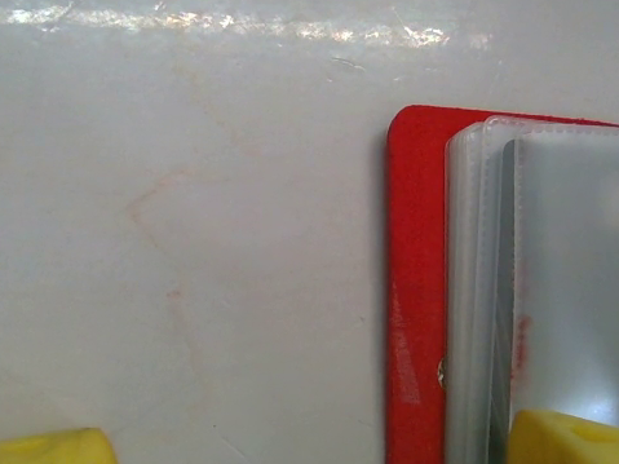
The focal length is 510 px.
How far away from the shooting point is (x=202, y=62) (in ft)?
0.323

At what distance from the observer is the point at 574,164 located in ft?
0.345

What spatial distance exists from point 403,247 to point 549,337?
33mm

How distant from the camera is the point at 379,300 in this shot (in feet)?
0.333

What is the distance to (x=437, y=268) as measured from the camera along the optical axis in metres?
0.103

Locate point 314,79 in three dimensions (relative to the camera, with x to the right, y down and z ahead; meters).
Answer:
(0.001, -0.031, 0.104)

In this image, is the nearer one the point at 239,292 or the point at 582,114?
the point at 239,292

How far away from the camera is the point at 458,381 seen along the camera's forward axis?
3.90 inches

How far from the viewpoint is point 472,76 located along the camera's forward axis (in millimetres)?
113

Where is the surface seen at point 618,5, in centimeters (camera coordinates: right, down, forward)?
(7.3, -5.3, 12.4)

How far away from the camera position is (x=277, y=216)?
3.88 inches

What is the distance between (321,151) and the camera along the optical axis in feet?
0.335

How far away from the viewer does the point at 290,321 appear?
9.7cm

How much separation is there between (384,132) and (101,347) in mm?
69

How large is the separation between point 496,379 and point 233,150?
67 mm

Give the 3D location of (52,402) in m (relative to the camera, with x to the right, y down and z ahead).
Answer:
(-0.045, 0.030, 0.085)

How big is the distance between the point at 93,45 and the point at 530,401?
10.6cm

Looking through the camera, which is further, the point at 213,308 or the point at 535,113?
the point at 535,113

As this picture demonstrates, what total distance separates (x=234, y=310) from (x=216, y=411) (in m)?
0.019

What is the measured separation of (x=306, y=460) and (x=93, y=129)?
0.073m

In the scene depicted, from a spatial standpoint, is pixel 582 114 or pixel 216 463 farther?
pixel 582 114
